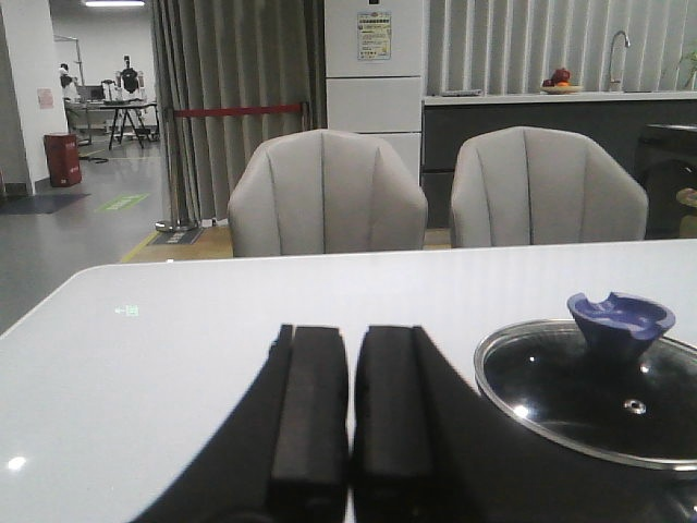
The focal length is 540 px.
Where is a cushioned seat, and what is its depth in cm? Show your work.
Position in the image: (318, 191)
Endpoints: (231, 195), (418, 187)
Size in pixels = √((418 - 231)² + (195 - 187)²) = 187 px
True size ≈ 41.9 cm
Depth = focal length · true size / size in pixels = 540 · 41.9 / 187 = 121.0 cm
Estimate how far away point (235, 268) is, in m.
0.859
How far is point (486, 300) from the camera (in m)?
0.715
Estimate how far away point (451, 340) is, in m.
0.606
